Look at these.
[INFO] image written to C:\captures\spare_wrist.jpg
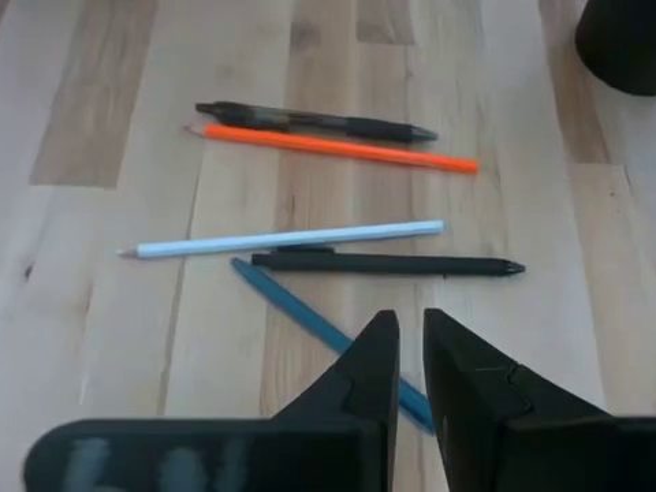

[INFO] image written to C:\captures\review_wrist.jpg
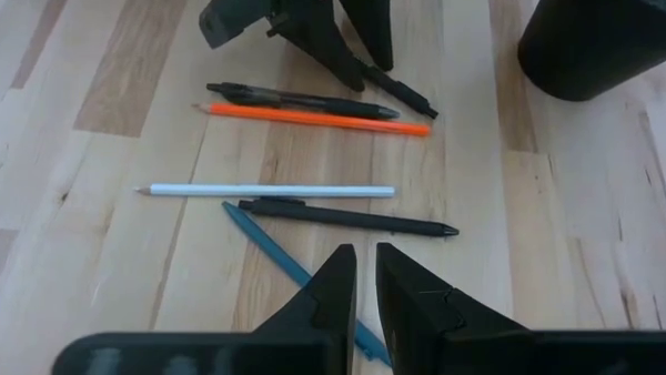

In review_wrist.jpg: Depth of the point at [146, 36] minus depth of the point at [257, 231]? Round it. 6 cm
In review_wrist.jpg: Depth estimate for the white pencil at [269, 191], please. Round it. 24 cm
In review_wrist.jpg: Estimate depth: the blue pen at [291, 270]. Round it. 22 cm
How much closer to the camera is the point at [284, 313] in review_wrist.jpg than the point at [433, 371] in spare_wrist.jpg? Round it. 3 cm
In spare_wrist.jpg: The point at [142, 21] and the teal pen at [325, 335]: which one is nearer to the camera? the teal pen at [325, 335]
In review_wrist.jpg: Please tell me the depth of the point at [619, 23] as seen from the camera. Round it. 22 cm
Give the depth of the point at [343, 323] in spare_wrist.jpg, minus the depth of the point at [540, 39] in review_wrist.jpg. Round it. -5 cm
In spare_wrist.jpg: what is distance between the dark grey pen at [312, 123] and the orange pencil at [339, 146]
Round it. 2 cm
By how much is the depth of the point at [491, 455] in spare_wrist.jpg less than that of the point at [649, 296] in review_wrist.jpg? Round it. 18 cm
